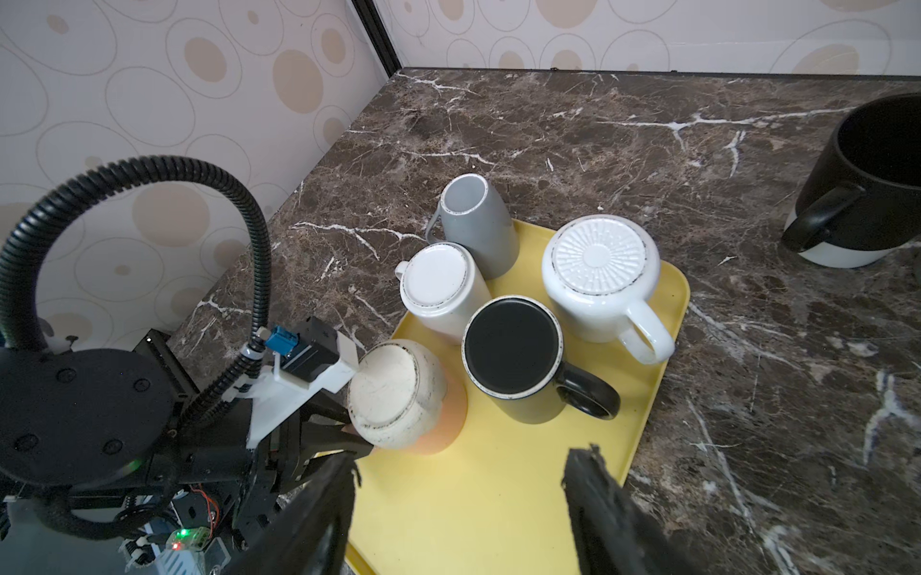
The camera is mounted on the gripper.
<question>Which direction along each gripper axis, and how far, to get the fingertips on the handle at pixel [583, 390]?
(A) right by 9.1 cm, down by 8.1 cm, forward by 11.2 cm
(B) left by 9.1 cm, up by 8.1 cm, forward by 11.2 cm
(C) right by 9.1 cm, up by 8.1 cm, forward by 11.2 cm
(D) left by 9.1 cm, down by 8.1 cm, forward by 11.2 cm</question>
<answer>A</answer>
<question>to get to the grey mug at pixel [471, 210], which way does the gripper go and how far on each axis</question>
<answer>right by 1.5 cm, up by 0.4 cm, forward by 25.3 cm</answer>
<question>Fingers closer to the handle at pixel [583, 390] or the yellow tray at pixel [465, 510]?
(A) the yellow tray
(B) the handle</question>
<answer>B</answer>
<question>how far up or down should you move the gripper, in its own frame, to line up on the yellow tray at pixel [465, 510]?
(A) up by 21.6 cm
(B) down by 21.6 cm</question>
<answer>B</answer>
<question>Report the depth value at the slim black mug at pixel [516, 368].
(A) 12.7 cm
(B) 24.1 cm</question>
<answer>B</answer>
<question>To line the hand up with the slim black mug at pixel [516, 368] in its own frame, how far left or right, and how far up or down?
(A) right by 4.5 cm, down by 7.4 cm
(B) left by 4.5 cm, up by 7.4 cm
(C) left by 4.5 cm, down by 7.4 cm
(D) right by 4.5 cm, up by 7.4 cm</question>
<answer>A</answer>
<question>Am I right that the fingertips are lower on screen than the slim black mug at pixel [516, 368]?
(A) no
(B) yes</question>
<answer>B</answer>
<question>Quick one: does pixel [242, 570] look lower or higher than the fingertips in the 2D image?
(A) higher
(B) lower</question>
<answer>B</answer>
